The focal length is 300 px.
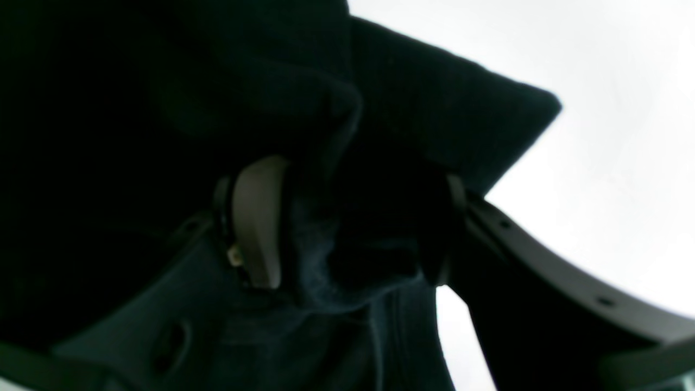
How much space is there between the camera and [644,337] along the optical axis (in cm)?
4.5

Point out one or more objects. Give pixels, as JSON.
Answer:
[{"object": "black cloth", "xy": [163, 109]}]
